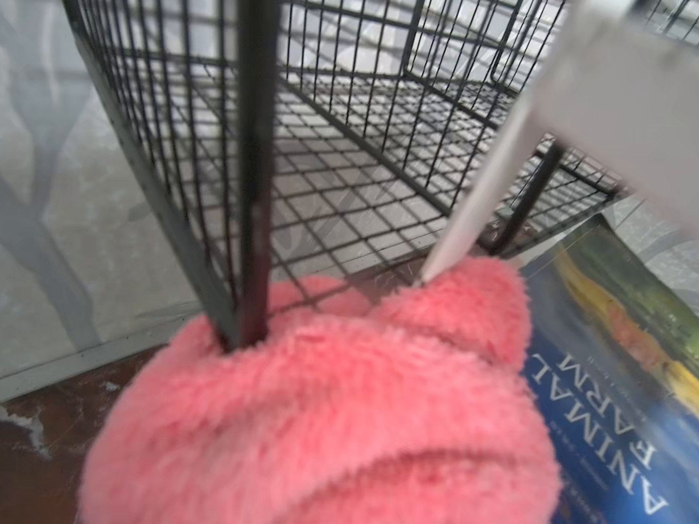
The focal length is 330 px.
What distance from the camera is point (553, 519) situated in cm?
11.2

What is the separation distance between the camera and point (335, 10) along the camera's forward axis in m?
0.200

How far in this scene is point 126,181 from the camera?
0.867 feet

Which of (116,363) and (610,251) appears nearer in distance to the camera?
(610,251)

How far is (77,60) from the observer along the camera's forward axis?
0.672ft

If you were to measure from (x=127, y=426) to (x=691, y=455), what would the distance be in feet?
0.753

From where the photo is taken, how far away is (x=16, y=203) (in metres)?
0.237

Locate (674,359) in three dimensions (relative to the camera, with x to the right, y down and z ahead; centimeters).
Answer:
(19.9, 5.6, 18.3)

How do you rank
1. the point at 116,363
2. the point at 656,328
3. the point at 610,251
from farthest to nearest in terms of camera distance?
the point at 116,363, the point at 610,251, the point at 656,328

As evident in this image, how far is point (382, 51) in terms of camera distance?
0.926 feet

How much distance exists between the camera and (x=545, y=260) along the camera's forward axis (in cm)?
19.5

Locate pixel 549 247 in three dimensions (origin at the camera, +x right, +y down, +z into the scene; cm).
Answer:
(13.4, -0.9, 20.8)

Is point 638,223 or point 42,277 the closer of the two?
point 42,277

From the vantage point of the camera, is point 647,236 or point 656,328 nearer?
point 656,328

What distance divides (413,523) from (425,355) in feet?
0.082

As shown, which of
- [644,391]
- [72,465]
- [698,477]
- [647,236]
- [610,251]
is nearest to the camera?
[698,477]

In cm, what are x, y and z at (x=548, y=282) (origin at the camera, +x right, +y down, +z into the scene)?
(11.8, 1.2, 18.5)

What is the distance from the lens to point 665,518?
122mm

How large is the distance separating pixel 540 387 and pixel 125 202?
1.005 feet

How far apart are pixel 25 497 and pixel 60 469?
2.1cm

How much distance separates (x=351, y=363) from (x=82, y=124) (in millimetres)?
256

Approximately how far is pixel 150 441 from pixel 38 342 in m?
0.347

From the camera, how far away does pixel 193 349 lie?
6.9 centimetres
